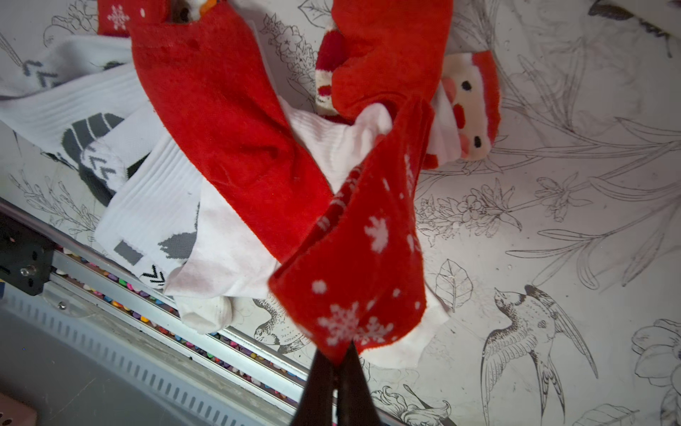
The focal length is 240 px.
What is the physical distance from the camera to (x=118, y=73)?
18.0 cm

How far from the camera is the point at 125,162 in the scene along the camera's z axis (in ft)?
0.653

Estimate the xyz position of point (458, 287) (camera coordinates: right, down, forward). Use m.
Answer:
(0.118, 0.070, 0.226)

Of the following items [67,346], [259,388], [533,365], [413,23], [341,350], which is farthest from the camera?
[67,346]

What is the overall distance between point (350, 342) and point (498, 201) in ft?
0.629

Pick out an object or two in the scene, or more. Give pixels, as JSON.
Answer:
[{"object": "soft red snowflake-patterned sock", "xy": [361, 281]}]

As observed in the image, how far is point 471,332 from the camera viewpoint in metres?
0.232

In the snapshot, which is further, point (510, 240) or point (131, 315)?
point (131, 315)

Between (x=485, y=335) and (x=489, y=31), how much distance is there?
24.8 cm

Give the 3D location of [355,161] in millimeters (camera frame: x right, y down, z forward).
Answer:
(16, -32, 175)

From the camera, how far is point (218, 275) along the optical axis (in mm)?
221

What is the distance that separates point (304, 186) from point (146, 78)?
0.414 feet

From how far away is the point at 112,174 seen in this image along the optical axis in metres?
0.201

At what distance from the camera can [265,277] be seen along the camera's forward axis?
0.232 m

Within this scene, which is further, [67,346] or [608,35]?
[67,346]

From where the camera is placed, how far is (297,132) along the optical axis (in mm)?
182

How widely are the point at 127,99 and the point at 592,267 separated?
41.0cm

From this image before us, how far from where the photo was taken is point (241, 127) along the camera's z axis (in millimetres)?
168
